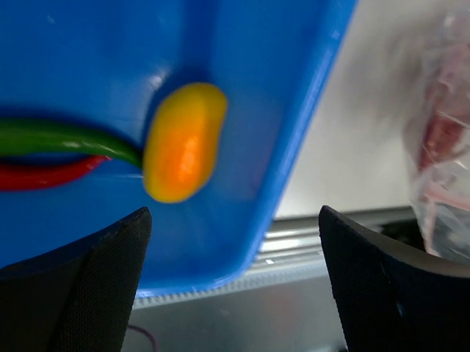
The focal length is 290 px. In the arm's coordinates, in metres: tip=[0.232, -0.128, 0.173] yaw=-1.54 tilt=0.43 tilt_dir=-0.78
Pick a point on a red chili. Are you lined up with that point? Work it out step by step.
Red chili: pixel (17, 177)
Going straight down, the gripper lands at: (193, 130)
Error right in the image ≈ -0.146 m
Error up in the image ≈ -0.035 m
Image right, in the arm's axes = (cos(yaw), sin(yaw)) = (cos(-1.54), sin(-1.54)) = (0.031, -1.000)
Image up, in the arm's axes = (-sin(yaw), cos(yaw)) = (1.000, 0.031)
Move = error right × image right + error up × image up = -0.146 × (0.031, -1.000) + (-0.035) × (1.000, 0.031) = (-0.040, 0.145) m
Target = tip + move = (0.232, -0.128) + (-0.040, 0.145) = (0.192, 0.017) m
Distance to move = √((-0.040)² + 0.145²) = 0.150 m
Lined up (within 0.02 m)? 0.150 ≥ 0.02, so no
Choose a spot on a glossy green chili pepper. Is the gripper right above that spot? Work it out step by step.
Glossy green chili pepper: pixel (23, 136)
Going straight down, the gripper lands at: (193, 130)
Error right in the image ≈ -0.128 m
Error up in the image ≈ 0.000 m
Image right, in the arm's axes = (cos(yaw), sin(yaw)) = (cos(-1.54), sin(-1.54)) = (0.031, -1.000)
Image up, in the arm's axes = (-sin(yaw), cos(yaw)) = (1.000, 0.031)
Move = error right × image right + error up × image up = -0.128 × (0.031, -1.000) + 0.000 × (1.000, 0.031) = (-0.004, 0.128) m
Target = tip + move = (0.232, -0.128) + (-0.004, 0.128) = (0.228, 0.000) m
Distance to move = √((-0.004)² + 0.128²) = 0.128 m
Lined up (within 0.02 m)? 0.128 ≥ 0.02, so no
